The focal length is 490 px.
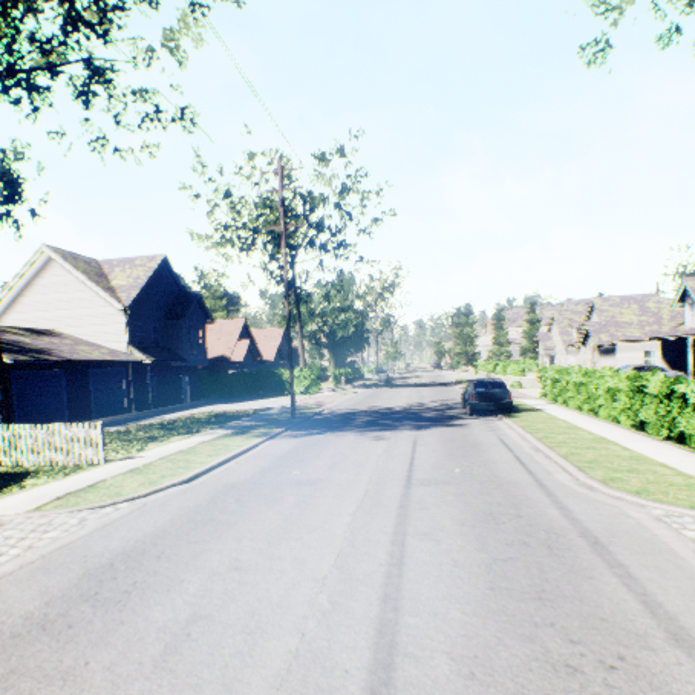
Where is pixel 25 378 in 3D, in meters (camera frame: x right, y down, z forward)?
(-15.79, 1.67, 23.73)

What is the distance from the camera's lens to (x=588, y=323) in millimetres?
46198

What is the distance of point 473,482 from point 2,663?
331 inches

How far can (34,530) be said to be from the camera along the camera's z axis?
26.4 ft

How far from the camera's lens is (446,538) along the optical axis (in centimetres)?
698

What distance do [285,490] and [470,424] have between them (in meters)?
11.0

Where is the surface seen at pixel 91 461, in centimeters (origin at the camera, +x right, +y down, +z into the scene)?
(-748, 339, 1388)

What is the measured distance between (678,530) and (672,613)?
8.96 ft

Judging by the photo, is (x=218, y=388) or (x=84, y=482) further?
(x=218, y=388)

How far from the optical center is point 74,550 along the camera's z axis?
7.05m

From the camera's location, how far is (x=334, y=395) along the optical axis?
39338mm

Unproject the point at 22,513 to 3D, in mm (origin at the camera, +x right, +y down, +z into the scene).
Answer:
(-6194, 3196, 8930)

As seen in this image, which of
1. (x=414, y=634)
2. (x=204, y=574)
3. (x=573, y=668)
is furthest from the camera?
(x=204, y=574)

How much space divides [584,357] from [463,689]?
54449 millimetres

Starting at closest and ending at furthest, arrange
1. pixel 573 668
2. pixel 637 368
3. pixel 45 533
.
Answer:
pixel 573 668 → pixel 45 533 → pixel 637 368

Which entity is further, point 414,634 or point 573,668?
point 414,634

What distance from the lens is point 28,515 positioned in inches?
348

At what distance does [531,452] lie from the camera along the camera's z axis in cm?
1326

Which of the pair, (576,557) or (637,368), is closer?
(576,557)

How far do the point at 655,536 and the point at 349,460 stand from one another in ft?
25.5

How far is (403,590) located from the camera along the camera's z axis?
540 cm

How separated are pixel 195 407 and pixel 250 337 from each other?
21.9 metres

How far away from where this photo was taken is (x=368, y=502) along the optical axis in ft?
29.5
